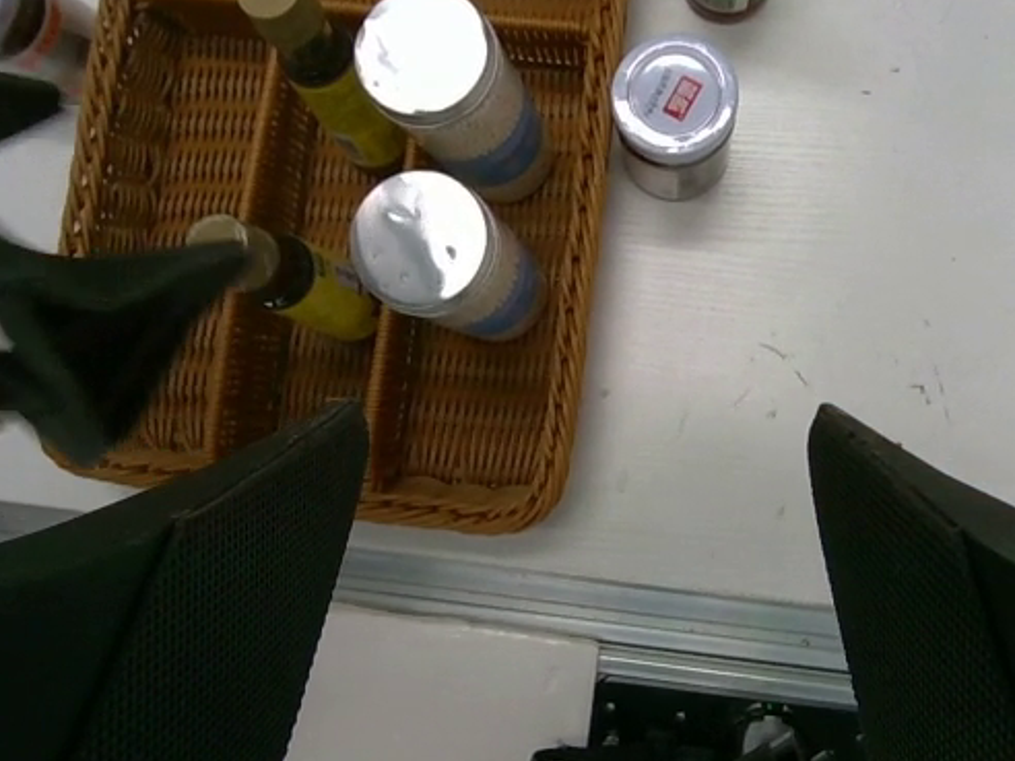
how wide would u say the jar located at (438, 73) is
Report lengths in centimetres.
5.2
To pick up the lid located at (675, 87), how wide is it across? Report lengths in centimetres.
6.0
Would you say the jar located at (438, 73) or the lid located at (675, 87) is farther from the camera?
lid
